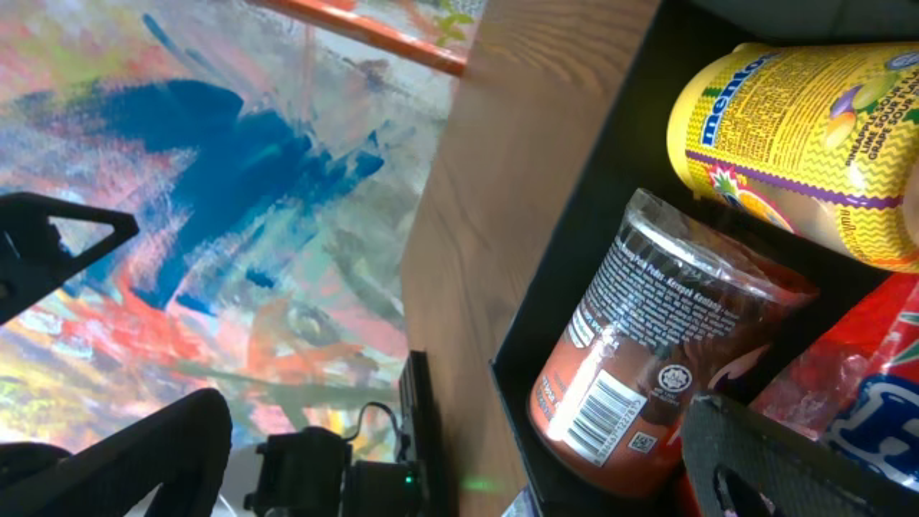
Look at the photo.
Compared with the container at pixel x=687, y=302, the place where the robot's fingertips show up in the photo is lower.
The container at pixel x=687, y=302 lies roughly 97 mm from the fingertips.
